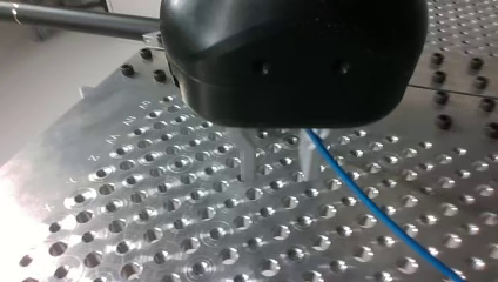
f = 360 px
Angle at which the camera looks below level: 41°
